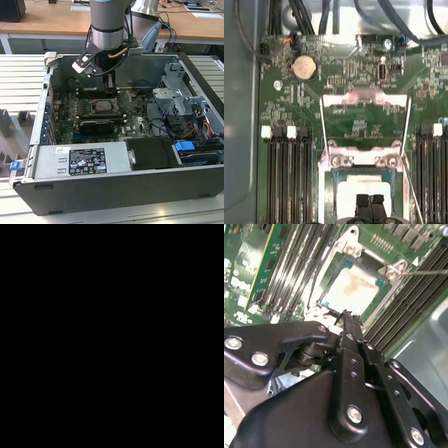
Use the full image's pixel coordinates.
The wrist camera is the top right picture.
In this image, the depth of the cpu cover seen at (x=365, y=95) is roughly 0.210 meters.
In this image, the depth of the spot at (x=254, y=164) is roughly 0.214 meters.
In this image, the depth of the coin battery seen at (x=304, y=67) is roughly 0.213 meters.
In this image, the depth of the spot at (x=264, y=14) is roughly 0.233 meters.
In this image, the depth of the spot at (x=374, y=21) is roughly 0.228 meters.
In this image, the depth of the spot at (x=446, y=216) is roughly 0.200 meters.
